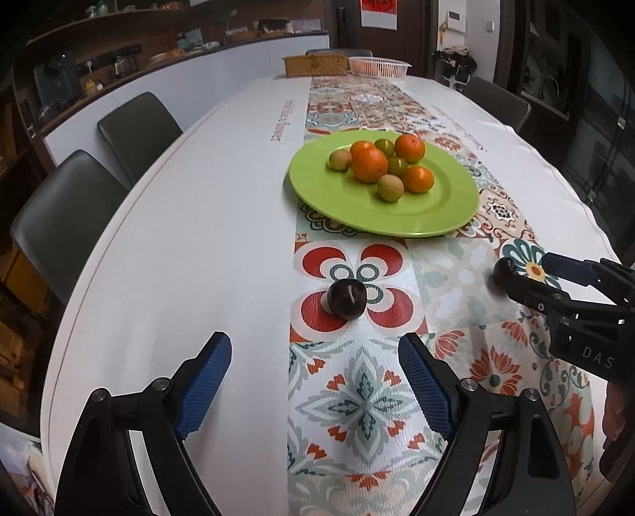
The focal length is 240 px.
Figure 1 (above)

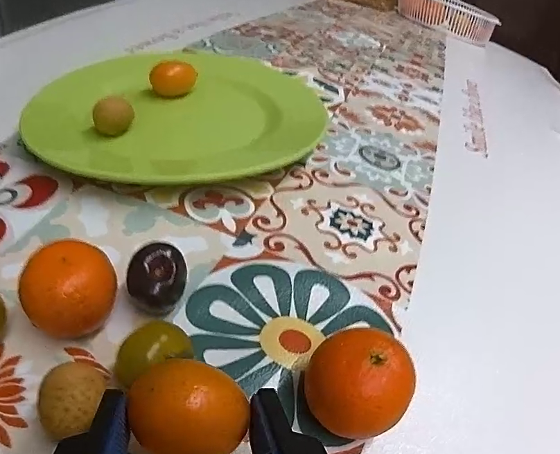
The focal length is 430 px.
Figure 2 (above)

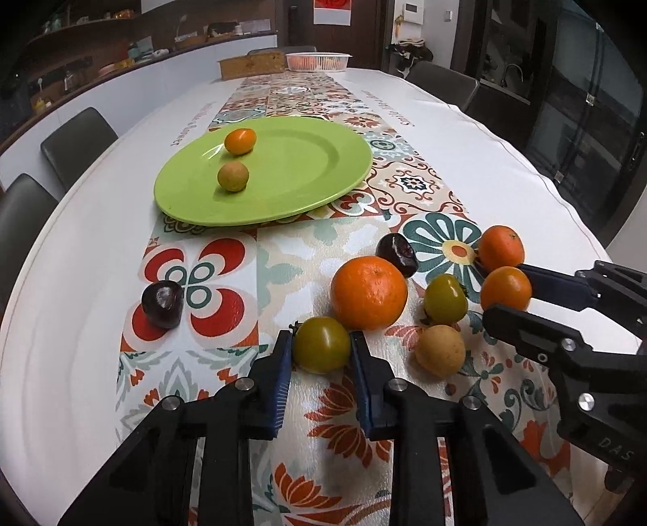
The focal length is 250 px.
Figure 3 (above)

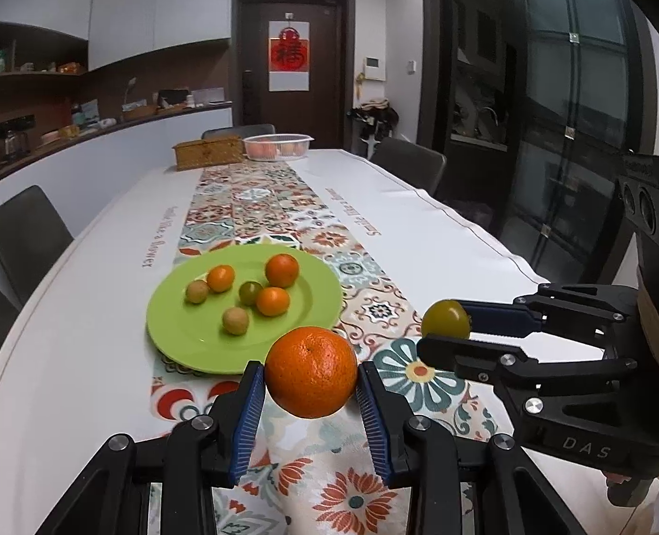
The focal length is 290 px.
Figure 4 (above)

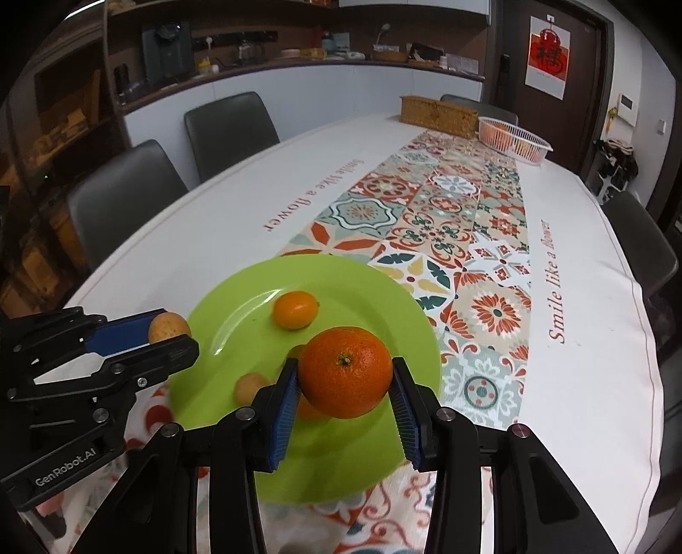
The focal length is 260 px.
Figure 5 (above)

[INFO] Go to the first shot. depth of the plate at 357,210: 22 centimeters
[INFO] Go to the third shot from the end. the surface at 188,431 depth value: 6 centimeters
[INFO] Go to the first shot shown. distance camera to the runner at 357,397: 14 centimeters
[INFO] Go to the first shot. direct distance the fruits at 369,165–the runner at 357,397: 21 centimeters
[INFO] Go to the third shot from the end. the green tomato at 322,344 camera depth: 11 centimeters
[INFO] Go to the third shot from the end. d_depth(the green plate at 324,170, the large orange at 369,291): 10 centimeters
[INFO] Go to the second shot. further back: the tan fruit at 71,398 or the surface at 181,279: The surface at 181,279
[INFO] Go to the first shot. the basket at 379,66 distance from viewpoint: 69 centimeters
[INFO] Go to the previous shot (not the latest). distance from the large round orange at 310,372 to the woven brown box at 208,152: 104 centimeters
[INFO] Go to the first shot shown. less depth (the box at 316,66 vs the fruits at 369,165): The fruits
